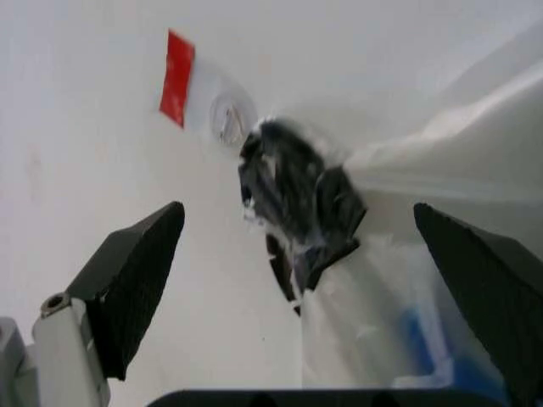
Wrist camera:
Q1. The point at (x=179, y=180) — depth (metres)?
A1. Approx. 0.240 metres.

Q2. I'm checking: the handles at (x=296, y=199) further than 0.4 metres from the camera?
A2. No.

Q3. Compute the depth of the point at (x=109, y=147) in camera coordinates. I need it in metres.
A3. Approx. 0.264 metres.

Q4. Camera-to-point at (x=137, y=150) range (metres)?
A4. Approx. 0.250 metres.

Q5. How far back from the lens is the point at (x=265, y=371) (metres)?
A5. Approx. 0.265 metres.

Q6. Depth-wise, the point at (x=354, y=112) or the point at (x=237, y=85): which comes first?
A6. The point at (x=354, y=112).

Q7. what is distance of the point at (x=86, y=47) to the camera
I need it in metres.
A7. Approx. 0.239 metres.

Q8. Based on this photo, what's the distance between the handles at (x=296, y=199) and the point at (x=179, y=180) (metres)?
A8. Approx. 0.121 metres.

